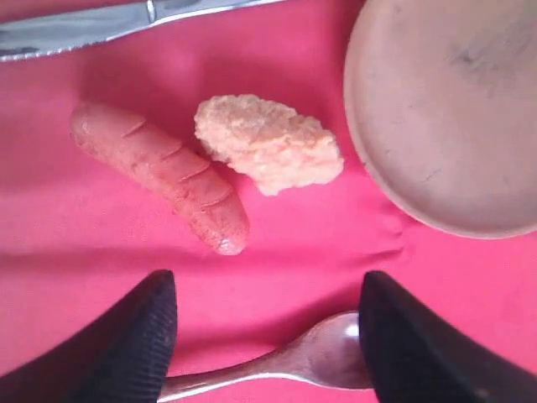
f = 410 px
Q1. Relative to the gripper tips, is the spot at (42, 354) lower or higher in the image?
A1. In the image, the spot at (42, 354) appears lower than the gripper tips.

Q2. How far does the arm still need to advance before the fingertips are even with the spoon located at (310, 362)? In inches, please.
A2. 2.6 inches.

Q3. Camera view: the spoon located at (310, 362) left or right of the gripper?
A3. Should be right.

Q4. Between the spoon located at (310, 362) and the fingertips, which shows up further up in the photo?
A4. In the photo, the fingertips appear further up.

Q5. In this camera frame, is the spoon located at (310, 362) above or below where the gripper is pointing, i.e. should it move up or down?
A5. I'd say down.

